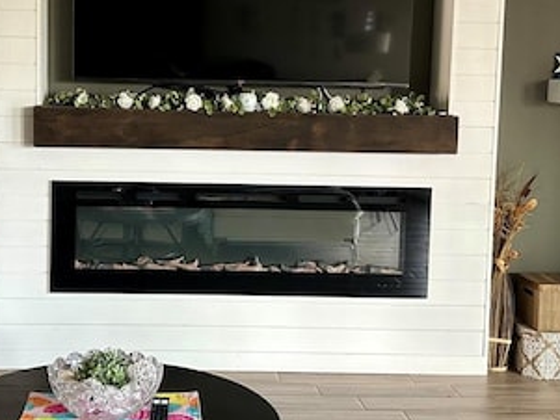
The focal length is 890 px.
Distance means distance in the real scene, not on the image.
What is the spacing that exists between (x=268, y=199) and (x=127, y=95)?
2.57 ft

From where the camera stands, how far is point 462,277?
4145 mm

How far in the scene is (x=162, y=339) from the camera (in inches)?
158

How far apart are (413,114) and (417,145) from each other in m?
0.14

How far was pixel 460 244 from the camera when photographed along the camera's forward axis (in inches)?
162

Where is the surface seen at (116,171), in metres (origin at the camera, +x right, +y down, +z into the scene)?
(-0.72, -0.17, 3.86)

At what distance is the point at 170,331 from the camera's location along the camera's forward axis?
400 centimetres

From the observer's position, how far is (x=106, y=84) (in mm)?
4045

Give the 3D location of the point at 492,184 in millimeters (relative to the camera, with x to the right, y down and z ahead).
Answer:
(936, -119, 4100)

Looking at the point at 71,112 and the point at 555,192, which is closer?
the point at 71,112

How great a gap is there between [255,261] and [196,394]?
163 centimetres

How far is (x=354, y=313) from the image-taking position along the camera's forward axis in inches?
162

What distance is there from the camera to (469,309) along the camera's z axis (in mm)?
4165

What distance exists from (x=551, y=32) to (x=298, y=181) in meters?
1.43

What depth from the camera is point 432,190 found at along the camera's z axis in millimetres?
4073

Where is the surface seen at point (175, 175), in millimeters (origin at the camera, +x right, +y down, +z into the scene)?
(-458, -151, 3889)

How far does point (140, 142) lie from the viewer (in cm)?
381

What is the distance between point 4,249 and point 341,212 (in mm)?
1516

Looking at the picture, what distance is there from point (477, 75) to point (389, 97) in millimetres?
389
